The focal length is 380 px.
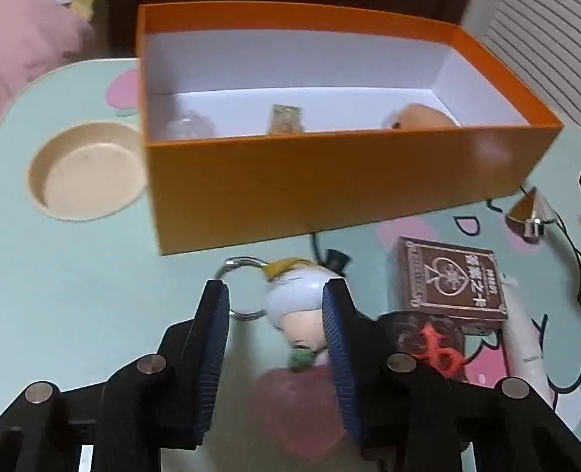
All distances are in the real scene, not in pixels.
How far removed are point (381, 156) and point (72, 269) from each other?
0.142 metres

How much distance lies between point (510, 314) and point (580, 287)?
0.305ft

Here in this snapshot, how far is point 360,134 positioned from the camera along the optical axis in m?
0.133

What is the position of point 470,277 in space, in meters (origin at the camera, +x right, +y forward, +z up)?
(0.083, 0.162, -0.021)

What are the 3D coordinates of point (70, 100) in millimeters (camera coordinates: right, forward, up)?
(-149, 214, 89)

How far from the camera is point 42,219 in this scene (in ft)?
0.524

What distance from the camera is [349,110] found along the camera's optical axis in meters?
0.252

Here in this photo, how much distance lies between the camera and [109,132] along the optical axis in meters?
0.208

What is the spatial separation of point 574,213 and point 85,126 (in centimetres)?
36.3

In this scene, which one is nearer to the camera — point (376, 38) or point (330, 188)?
point (330, 188)

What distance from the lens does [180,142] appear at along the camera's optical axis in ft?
0.370

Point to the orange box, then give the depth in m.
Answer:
(338, 188), 0.158 m

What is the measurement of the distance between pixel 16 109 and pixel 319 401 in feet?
0.843

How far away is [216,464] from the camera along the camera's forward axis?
11.8 centimetres

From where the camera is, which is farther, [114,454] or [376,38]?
[376,38]

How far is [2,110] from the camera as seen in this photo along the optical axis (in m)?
0.321

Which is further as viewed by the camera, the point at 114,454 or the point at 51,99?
the point at 51,99

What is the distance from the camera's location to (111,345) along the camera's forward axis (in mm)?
135
